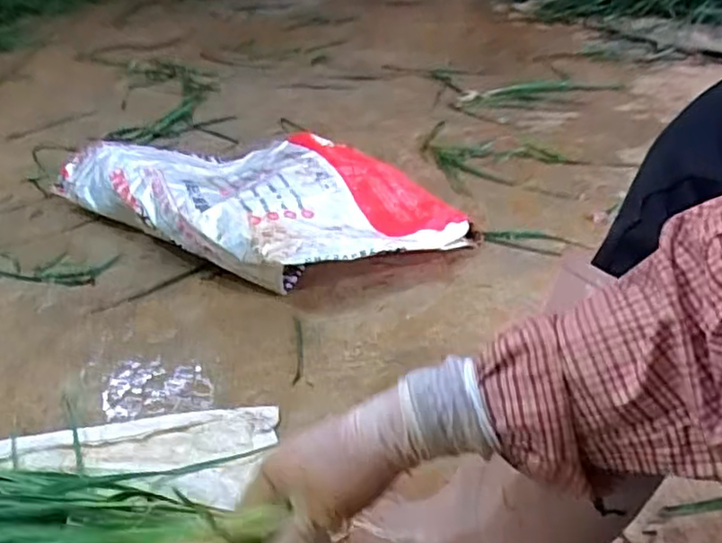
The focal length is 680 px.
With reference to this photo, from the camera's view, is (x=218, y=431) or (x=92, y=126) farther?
(x=92, y=126)

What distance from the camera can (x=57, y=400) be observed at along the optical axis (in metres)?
0.820

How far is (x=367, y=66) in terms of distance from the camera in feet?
7.291

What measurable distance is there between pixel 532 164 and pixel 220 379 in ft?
2.997

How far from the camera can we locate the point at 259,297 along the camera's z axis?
1.019 m

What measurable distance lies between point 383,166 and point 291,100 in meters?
0.713

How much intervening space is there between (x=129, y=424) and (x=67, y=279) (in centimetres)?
37.7

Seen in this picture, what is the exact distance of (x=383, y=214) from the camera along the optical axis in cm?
110.1

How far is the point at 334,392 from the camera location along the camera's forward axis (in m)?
0.831

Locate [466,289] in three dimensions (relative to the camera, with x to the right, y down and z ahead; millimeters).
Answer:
(164, 29, 1048)

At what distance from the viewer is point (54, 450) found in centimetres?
73.7

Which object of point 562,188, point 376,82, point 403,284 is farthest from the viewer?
point 376,82

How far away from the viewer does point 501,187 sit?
139.6 cm

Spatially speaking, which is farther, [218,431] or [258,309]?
[258,309]

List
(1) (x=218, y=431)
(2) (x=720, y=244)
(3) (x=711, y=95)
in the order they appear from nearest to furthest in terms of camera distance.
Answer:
1. (2) (x=720, y=244)
2. (3) (x=711, y=95)
3. (1) (x=218, y=431)

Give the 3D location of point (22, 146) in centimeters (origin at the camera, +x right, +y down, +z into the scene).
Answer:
(-79.3, -29.2, 158.3)

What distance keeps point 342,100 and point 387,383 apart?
1.214m

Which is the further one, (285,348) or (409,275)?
(409,275)

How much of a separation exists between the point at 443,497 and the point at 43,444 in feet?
1.532

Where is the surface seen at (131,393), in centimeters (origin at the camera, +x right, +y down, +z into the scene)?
(-27.6, 14.6, 81.2)

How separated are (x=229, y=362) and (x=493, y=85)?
1.462 metres

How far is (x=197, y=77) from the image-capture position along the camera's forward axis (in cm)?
209.1

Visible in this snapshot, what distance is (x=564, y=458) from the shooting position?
0.385m
